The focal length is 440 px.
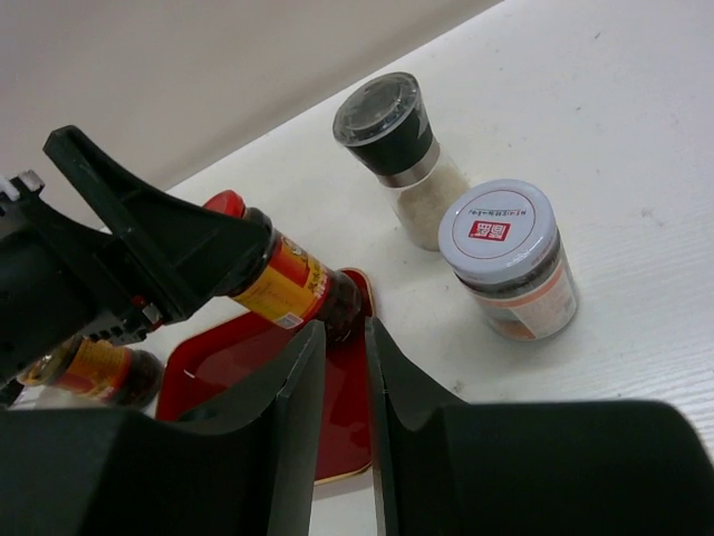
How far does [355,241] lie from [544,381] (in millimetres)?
213

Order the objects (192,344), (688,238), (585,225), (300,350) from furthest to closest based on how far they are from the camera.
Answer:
1. (192,344)
2. (585,225)
3. (688,238)
4. (300,350)

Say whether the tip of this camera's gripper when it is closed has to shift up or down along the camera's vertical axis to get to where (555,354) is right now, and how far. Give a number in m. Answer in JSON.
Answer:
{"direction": "down", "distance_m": 0.033}

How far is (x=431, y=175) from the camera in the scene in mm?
306

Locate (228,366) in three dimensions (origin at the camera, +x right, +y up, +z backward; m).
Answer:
(-0.125, -0.091, -0.419)

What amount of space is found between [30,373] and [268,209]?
0.924 feet

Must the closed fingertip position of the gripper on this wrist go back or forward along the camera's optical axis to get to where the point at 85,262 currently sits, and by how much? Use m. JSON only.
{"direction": "forward", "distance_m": 0.045}

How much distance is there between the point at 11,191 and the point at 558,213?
0.327 metres

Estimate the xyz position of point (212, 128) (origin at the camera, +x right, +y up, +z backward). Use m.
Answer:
(-0.222, 0.217, -0.663)

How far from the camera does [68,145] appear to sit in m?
0.188

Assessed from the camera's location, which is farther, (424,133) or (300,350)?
(424,133)

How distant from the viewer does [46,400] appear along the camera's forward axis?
17.67 inches

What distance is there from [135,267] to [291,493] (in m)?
0.166

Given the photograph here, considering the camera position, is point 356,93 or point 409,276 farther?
point 409,276

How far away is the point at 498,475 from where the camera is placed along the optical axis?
3.0cm

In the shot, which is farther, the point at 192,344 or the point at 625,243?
the point at 192,344

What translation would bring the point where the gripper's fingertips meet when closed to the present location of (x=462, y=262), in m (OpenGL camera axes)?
(0.059, 0.024, -0.081)

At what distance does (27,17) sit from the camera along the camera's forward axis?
512 millimetres

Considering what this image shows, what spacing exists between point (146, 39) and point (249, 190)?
223 millimetres

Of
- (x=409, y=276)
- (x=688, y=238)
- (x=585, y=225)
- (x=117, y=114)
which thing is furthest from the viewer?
(x=117, y=114)

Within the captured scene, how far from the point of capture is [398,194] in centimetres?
31.6

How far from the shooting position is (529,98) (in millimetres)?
397

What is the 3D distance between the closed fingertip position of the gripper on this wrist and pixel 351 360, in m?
0.206

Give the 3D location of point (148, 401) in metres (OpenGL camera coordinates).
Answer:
(-0.218, -0.134, -0.452)

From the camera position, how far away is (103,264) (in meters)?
0.199

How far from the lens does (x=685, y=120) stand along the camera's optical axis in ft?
1.013

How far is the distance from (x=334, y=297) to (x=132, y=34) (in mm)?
461
